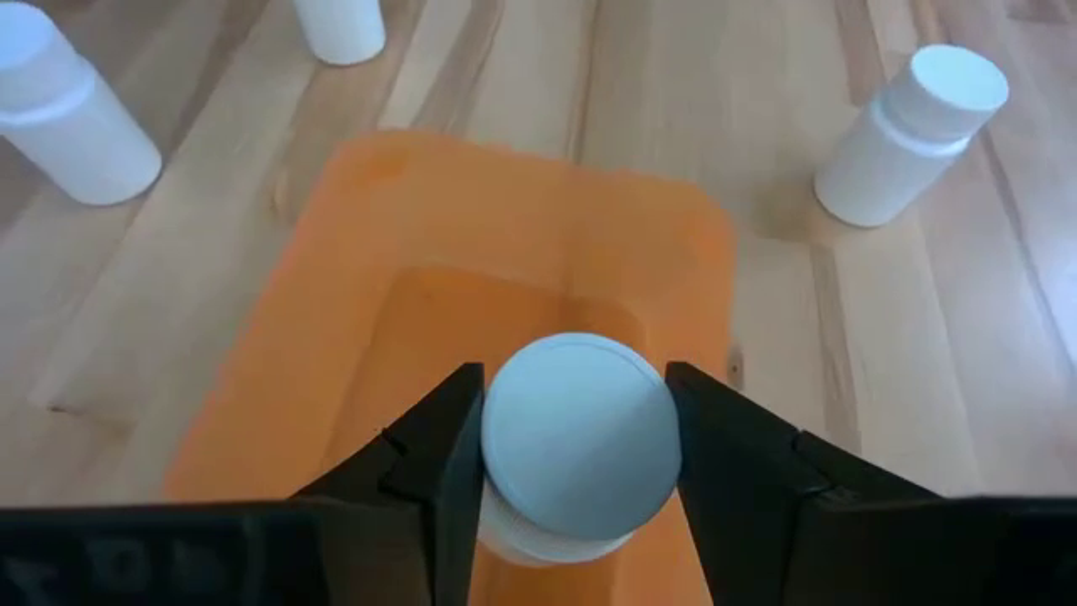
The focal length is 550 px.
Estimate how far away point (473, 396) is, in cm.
8.8
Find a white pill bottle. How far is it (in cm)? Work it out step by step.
Position in the image: (579, 441)
Opposite edges: (482, 447), (681, 453)
Size in pixels = sqrt((681 - 482)^2 + (453 - 447)^2) = 199 px
True size ≈ 3.3 cm
Depth = focal length * true size / size in pixels = 550 * 3.3 / 199 = 9.1 cm
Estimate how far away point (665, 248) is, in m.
0.240
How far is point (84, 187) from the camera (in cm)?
22.6
